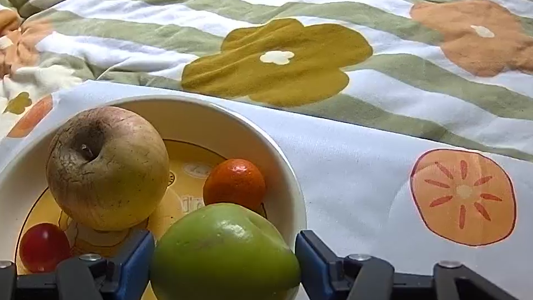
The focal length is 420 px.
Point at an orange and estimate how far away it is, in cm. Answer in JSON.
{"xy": [236, 180], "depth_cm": 23.0}
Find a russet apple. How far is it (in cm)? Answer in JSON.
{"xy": [106, 163], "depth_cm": 21.0}
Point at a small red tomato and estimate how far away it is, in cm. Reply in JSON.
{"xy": [44, 245], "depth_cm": 21.8}
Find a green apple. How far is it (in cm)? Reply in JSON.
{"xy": [223, 270], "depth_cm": 11.4}
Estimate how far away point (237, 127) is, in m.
0.261
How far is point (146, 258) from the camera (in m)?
0.121
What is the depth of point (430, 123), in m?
0.520
